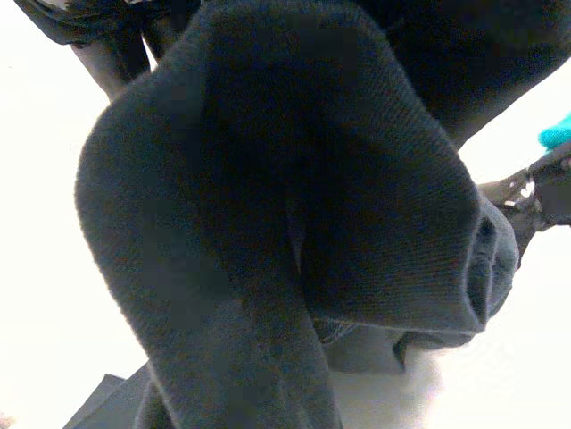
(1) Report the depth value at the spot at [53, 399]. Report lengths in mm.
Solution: 615
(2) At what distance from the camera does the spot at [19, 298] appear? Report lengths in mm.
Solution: 592
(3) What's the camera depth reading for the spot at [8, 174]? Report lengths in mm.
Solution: 570
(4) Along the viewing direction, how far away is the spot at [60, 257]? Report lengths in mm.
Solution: 608
